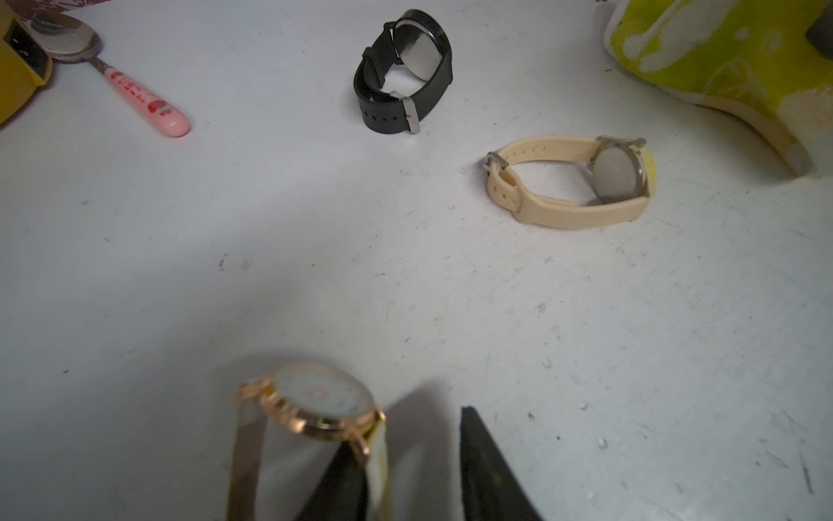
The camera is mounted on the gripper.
Q1. Could you tell me the side and height adjustment to line the gripper up with the pink-handled spoon?
A1. 0.248 m to the left and 0.123 m up

Q2. Determine the axial distance between the fingertips and the pink-handled spoon.
A2. About 0.189 m

Q3. Is it an upward or downward move in the gripper's image to point at the cloth @ <730, 55>?
A3. Up

Q4. In the approach direction, what's the distance between the fingertips and the cloth @ <730, 55>?
A4. About 0.133 m

